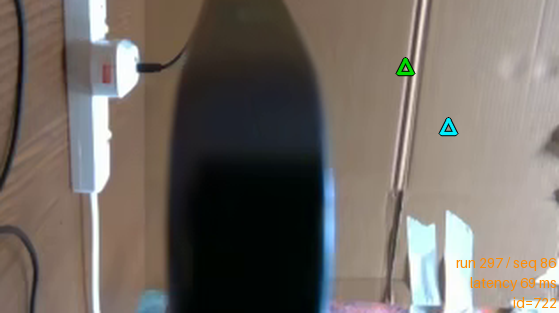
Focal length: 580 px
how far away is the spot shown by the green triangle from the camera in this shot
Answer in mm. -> About 946 millimetres.
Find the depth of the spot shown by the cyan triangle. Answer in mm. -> Its depth is about 984 millimetres.
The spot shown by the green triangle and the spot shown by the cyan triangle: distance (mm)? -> 129 millimetres
